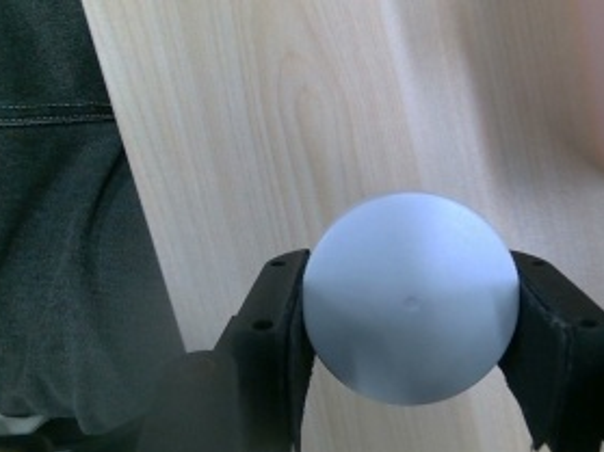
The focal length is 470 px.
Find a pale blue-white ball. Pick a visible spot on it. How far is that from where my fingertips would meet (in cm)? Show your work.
Where the fingertips would meet: pixel (398, 286), depth ≈ 11.2 cm
Pale blue-white ball: pixel (408, 297), depth ≈ 8.6 cm
Ahead = object depth - fingertip depth = 8.6 - 11.2 = -2.6 cm
Right of the fingertips ≈ 0.0 cm
Down from the fingertips ≈ 0.0 cm
Total distance = √(ahead² + right² + down²) = √((-2.6)² + 0.0² + 0.0²) = 2.6 cm
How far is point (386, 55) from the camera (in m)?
0.17
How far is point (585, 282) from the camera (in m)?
0.18
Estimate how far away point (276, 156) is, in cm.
18.0
